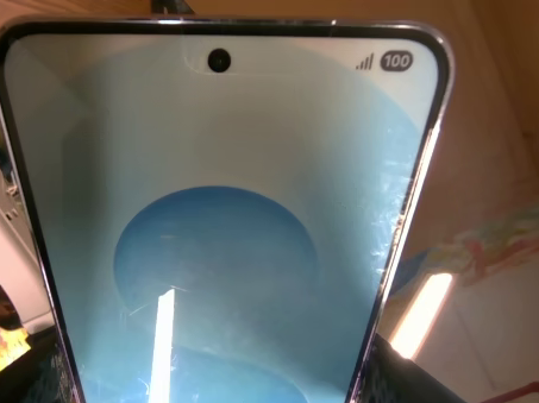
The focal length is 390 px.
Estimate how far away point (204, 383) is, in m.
0.10
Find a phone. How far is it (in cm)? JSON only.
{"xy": [221, 140], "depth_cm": 6.8}
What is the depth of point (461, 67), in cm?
77.8
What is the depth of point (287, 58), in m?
0.06
